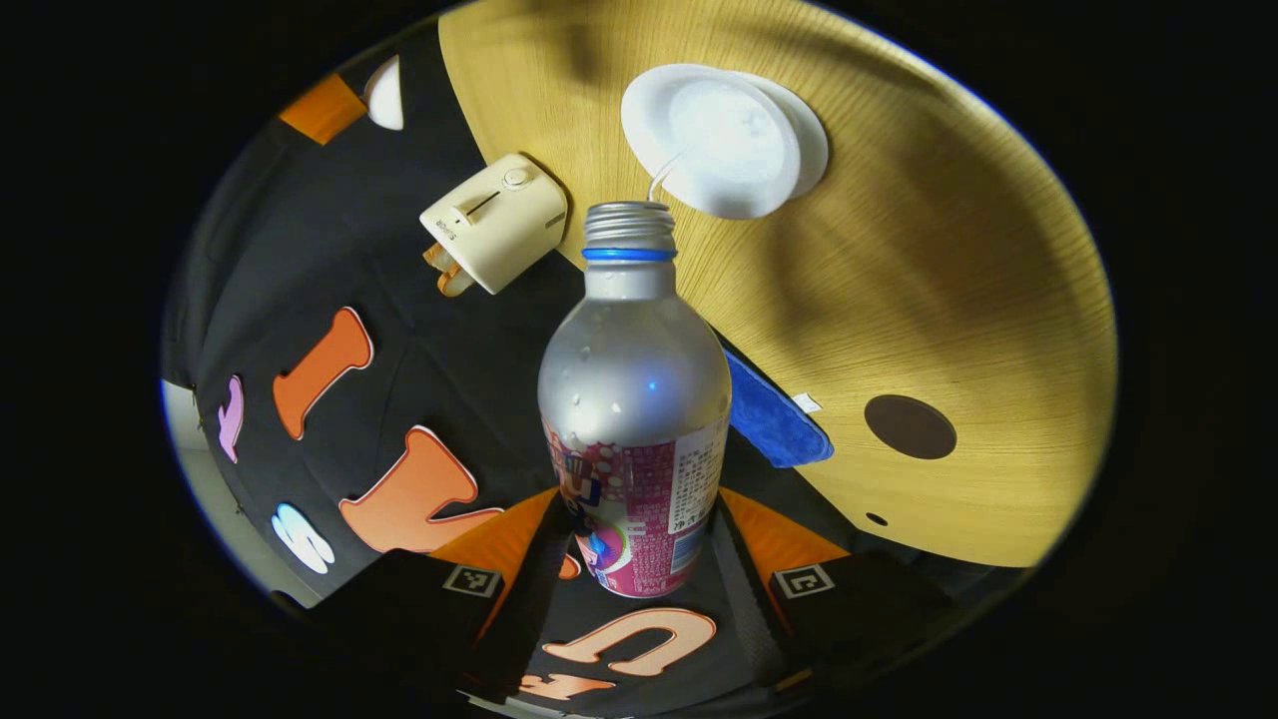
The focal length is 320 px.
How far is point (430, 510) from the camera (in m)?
0.450
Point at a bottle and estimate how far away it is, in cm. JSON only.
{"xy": [632, 380], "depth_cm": 8.5}
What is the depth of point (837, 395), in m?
0.328
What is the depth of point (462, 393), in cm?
53.3
